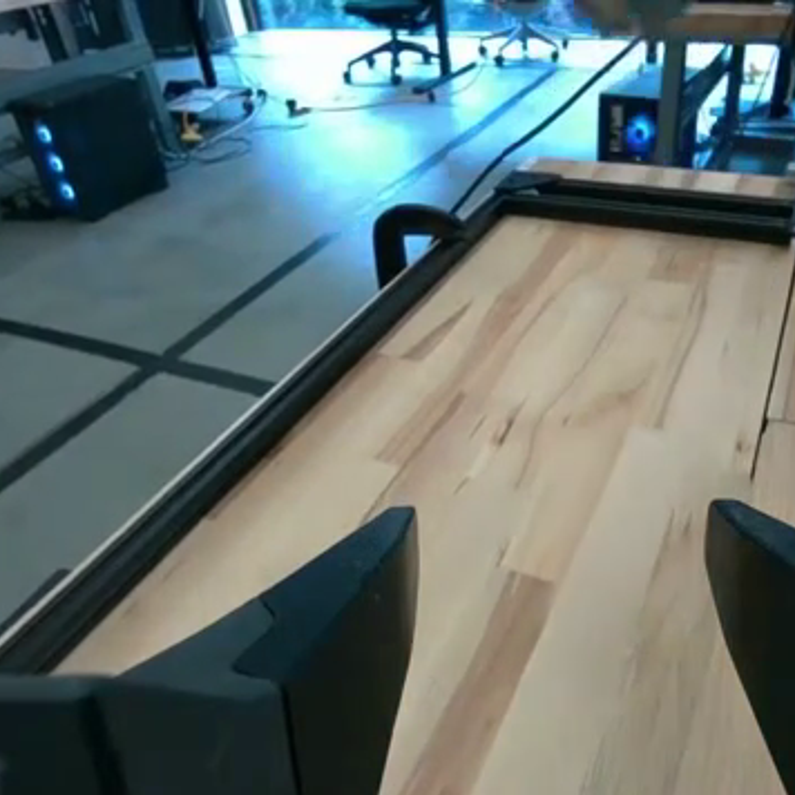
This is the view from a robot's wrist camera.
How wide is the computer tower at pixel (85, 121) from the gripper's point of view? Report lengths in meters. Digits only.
0.48
